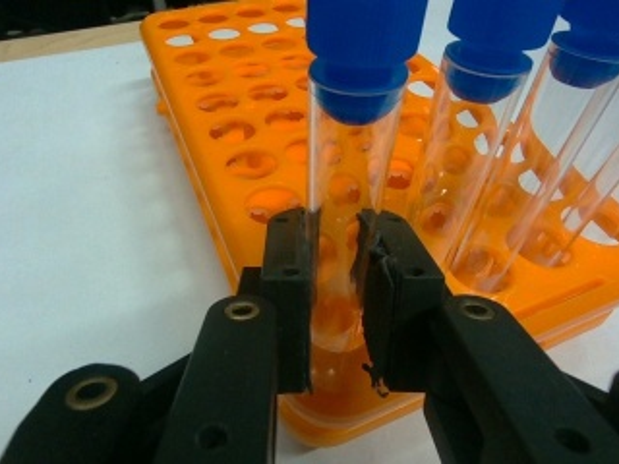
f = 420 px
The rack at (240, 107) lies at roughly 6.9in from the camera.
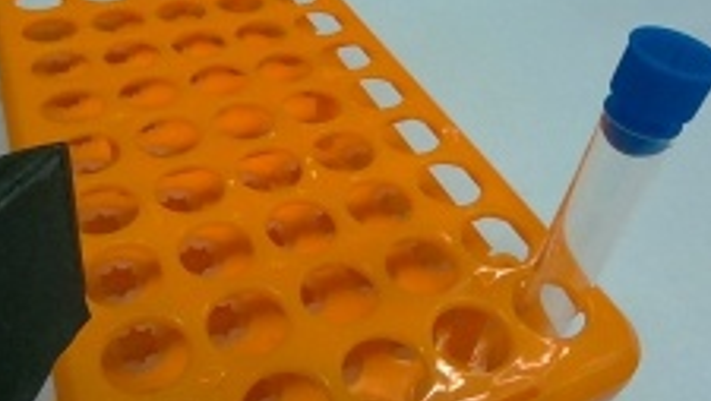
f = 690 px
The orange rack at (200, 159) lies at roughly 7.5in from the camera.
